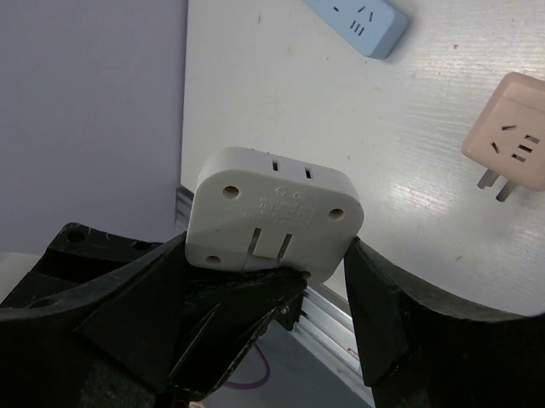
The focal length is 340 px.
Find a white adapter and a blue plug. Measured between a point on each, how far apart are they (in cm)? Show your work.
White adapter: at (267, 212), depth ≈ 12.5 cm
Blue plug: at (370, 25), depth ≈ 30.0 cm
Difference across the image ≈ 18.5 cm
Depth difference = 30.0 - 12.5 = 17.5 cm
Distance = √(difference across the image² + depth difference²) = √(18.5² + 17.5²) = 25.5 cm
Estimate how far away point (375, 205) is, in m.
0.350
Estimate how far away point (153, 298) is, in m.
0.104
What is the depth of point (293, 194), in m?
0.122
